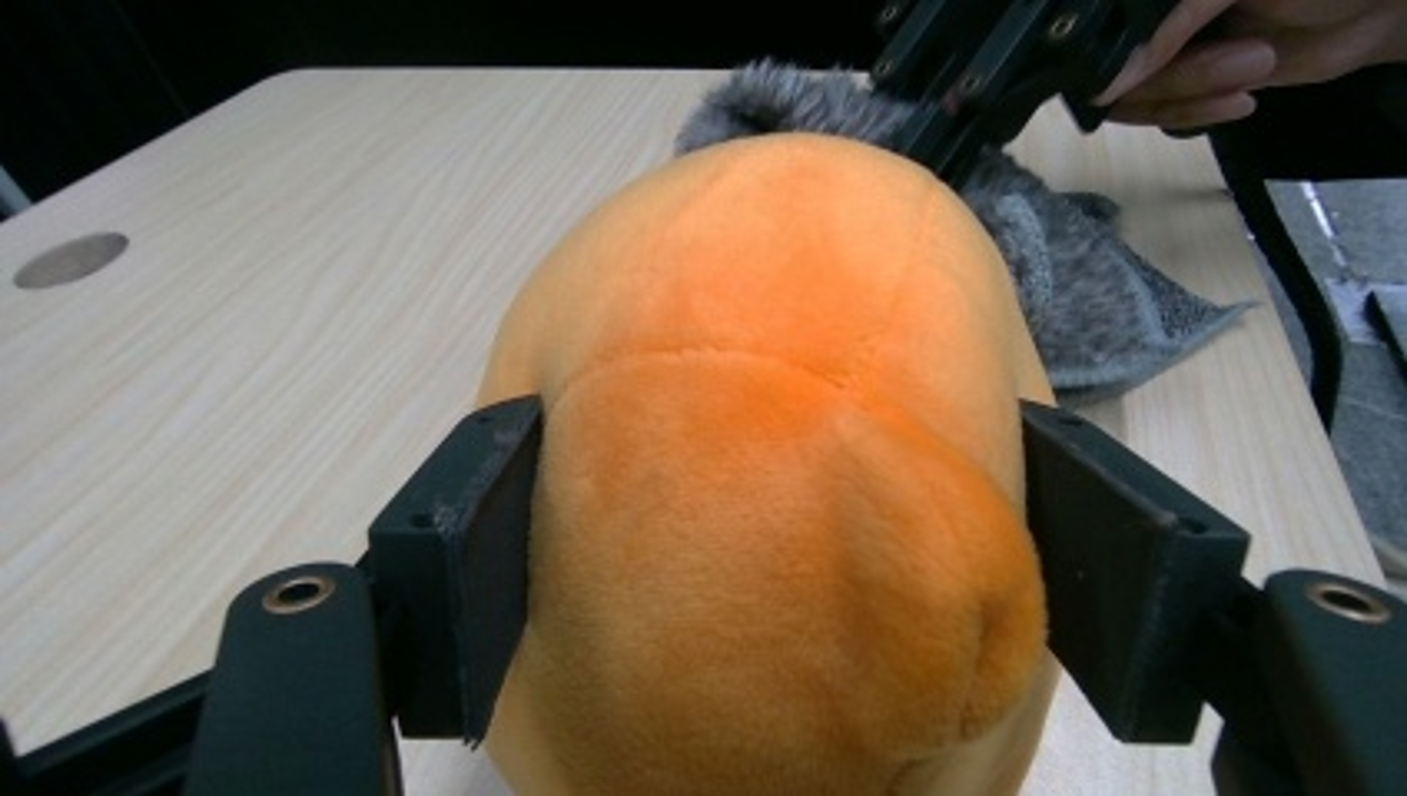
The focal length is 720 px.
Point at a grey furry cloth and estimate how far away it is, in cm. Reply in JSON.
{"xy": [1116, 323], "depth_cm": 21.1}
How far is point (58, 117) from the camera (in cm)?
161.4
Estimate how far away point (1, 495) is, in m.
0.237
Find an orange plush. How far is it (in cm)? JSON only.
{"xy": [764, 339], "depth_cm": 7.9}
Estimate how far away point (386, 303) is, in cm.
29.5
